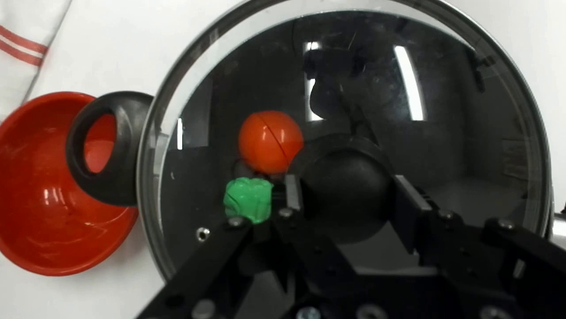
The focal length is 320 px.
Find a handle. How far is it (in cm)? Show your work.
Pixel: (108, 185)
Edge pixels: (97, 199), (113, 92)
Apparent span = √((113 − 97)² + (199 − 92)²) = 108 px
Real span ≈ 7.7 cm
Distance from the camera = focal length × real span ÷ apparent span = 320 × 7.7 ÷ 108 = 22.8 cm
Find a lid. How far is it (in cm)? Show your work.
Pixel: (305, 73)
Edge pixels: (142, 141), (542, 127)
Apparent span = √((542 − 142)² + (141 − 127)²) = 400 px
Real span ≈ 25.0 cm
Distance from the camera = focal length × real span ÷ apparent span = 320 × 25.0 ÷ 400 = 20.0 cm
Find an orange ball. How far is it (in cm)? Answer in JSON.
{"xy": [270, 138], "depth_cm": 21.2}
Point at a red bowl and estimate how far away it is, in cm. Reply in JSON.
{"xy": [63, 231], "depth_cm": 32.4}
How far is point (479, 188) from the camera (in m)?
0.21
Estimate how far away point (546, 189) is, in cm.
19.8
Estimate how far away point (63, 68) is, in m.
0.36
